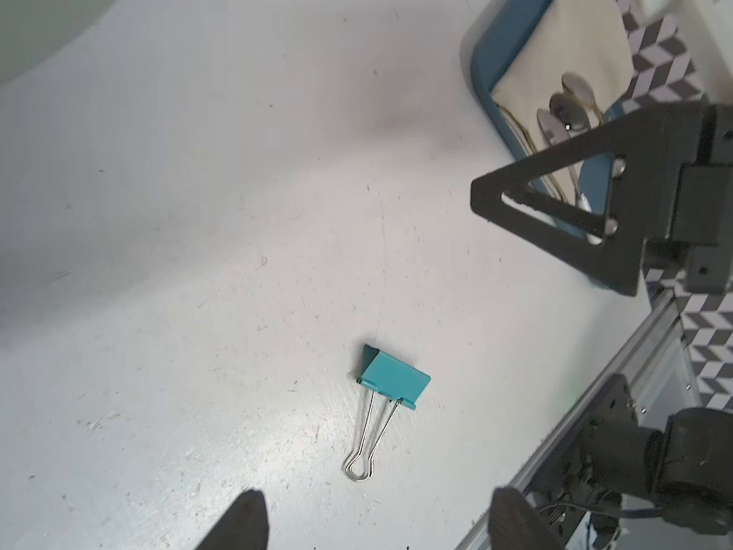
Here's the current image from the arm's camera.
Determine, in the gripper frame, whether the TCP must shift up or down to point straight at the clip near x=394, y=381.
It's down.
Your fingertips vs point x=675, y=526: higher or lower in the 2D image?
In the 2D image, the fingertips appear higher than point x=675, y=526.
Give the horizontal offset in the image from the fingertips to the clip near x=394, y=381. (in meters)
For the clip: 0.025 m right.
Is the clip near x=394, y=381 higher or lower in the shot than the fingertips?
In the shot, the clip near x=394, y=381 appears higher than the fingertips.
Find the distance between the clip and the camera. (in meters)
About 0.285 m.
